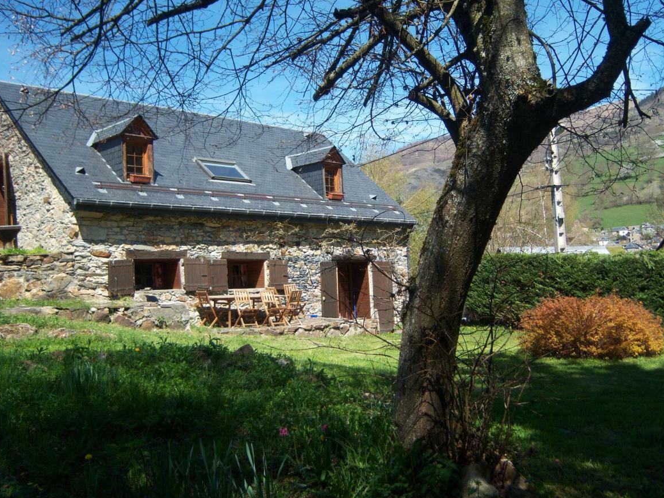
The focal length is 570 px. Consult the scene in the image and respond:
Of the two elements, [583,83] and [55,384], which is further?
[55,384]

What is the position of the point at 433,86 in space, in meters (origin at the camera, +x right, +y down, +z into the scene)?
(0.86, -1.38, 4.80)

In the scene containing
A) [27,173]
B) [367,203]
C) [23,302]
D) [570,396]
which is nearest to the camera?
[570,396]

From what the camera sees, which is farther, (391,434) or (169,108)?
(169,108)

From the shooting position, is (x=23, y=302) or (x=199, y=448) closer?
(x=199, y=448)

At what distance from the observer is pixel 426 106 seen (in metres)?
4.35

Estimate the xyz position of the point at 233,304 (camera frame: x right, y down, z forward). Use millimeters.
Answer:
(-2538, 1442, 14626)

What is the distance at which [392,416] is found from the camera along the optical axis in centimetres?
370

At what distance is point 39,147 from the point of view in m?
13.1

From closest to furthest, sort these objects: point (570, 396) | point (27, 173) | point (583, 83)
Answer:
point (583, 83) < point (570, 396) < point (27, 173)

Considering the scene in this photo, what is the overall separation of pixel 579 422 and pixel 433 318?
3053 millimetres

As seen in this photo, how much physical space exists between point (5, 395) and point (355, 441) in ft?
8.22

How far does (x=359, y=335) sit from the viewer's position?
592 inches

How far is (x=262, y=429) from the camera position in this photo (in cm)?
386

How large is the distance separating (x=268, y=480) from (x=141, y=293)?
11394 millimetres

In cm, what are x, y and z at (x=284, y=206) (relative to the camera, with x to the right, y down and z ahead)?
(-132, -118, 1589)

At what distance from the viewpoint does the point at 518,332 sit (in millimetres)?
12749

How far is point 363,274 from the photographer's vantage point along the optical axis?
729 inches

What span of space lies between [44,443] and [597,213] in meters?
61.2

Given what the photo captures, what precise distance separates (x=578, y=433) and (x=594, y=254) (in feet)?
35.1

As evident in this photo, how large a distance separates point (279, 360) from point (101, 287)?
7817 millimetres

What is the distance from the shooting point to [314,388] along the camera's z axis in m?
5.13

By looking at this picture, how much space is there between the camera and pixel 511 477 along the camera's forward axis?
11.4 feet
